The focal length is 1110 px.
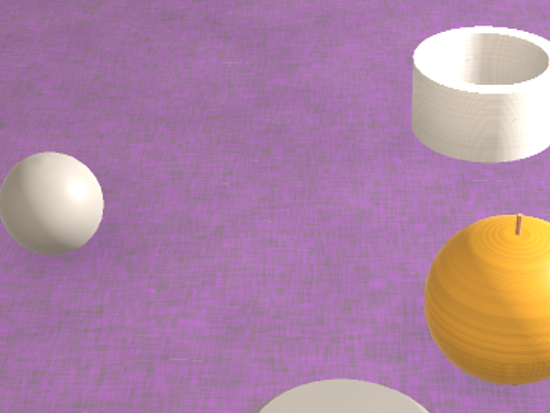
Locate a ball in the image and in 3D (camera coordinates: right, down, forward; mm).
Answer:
[50, 203], at (-119, -1, 598)

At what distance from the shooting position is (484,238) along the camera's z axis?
19.73 inches

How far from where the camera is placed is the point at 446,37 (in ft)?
2.428

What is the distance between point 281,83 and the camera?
0.799 meters

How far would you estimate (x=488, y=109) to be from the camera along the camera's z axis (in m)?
0.678

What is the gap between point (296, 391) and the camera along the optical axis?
0.351 metres
